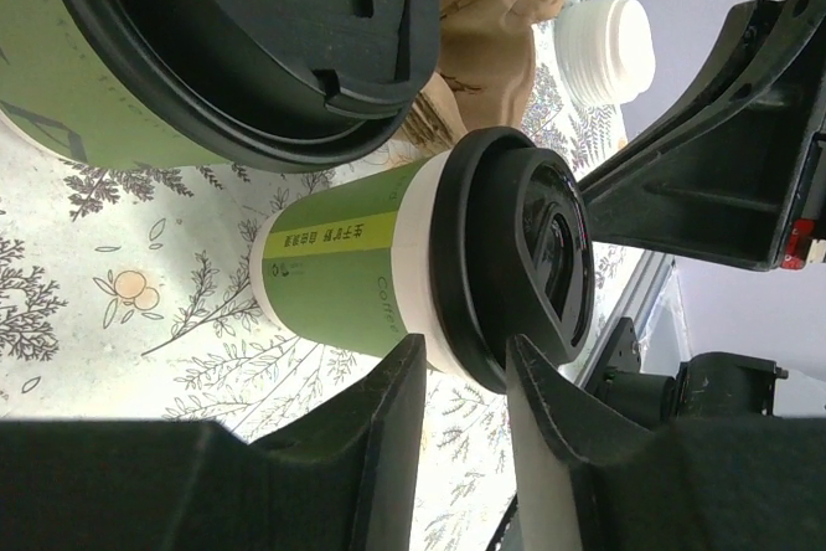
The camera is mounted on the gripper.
A curtain is raised over the photo from its bottom edge. Which of the black plastic lid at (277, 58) or the cup gets covered first? the cup
By the rule that equal-sized things look smaller with distance, which of two equal-sized objects at these positions would seem largest, the black plastic lid or the cup? the black plastic lid
In pixel coordinates with the origin at the top-left and y increasing downward, which has the larger y value: the cup or the black plastic lid? the cup
Going to the cup after the black plastic lid, would the gripper head left or right? right
Suppose the lens is sharp at the distance of the cup. Is the black plastic lid blurry from being in front of the focus or behind the focus? in front of the focus
To slide the cup horizontally in the image until it touches the black plastic lid, which way does the cup move, right or left? left
